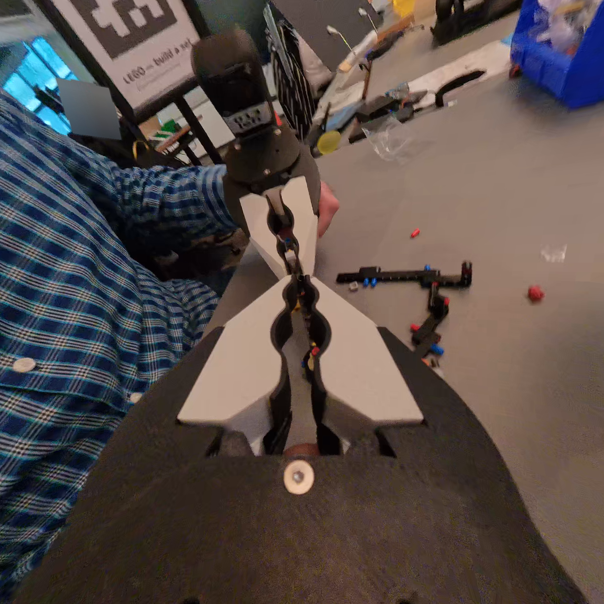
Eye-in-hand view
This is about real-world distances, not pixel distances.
Query: Now find how far the point at (461, 494) is from the point at (367, 278). Spell it out.
Result: Twenty-three centimetres
Query: Now find how far the blue bin at pixel (562, 55) is from the point at (589, 11). Spell it out.
Result: Six centimetres
Query: Now find how far the point at (376, 347) is from the point at (517, 250). Spell it out.
Result: Twenty-two centimetres
